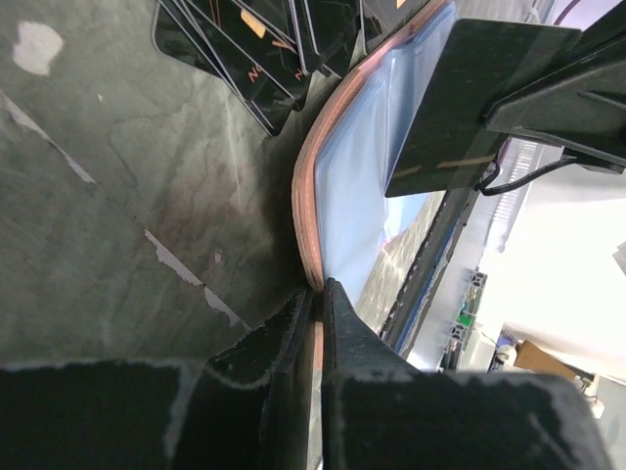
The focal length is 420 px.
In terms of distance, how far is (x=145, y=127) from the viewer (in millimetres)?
81

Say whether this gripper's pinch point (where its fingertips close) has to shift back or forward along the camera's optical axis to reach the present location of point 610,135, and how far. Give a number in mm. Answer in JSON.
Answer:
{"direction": "forward", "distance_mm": 31}

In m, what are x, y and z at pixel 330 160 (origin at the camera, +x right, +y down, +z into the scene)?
(0.005, -0.022, 0.122)

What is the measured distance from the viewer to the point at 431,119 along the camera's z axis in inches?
6.68

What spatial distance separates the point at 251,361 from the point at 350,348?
0.78 inches

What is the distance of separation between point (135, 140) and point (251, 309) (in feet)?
0.228

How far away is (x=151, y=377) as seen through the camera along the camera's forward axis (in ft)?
0.111

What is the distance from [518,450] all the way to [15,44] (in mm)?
75

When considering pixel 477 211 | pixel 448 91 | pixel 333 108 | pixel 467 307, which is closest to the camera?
pixel 333 108

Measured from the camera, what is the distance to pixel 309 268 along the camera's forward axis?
0.130 m

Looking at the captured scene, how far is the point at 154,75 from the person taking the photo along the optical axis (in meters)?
0.079

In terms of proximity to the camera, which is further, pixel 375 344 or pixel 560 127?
pixel 560 127

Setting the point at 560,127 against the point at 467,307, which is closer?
the point at 560,127

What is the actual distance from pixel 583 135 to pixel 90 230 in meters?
0.192

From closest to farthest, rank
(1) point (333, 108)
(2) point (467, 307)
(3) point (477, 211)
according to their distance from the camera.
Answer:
(1) point (333, 108) → (3) point (477, 211) → (2) point (467, 307)

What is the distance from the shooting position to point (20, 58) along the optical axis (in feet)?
0.199

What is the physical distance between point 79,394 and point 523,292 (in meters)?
2.069

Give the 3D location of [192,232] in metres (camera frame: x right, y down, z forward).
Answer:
(-0.028, -0.001, 0.101)

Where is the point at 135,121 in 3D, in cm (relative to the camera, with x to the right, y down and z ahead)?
(-3.2, -2.1, 7.9)

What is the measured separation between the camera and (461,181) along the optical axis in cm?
20.4

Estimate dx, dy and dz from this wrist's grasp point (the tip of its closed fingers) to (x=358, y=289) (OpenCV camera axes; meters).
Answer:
(0.018, 0.006, 0.041)

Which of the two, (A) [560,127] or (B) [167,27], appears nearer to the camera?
(B) [167,27]

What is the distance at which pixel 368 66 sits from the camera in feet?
0.445

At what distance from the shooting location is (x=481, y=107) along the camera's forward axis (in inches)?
6.54

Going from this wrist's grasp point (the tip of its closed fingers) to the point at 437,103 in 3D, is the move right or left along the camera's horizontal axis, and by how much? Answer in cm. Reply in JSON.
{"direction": "right", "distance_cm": 4.6}

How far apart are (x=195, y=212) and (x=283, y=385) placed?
5.4cm

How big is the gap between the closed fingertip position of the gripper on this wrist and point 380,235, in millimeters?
59
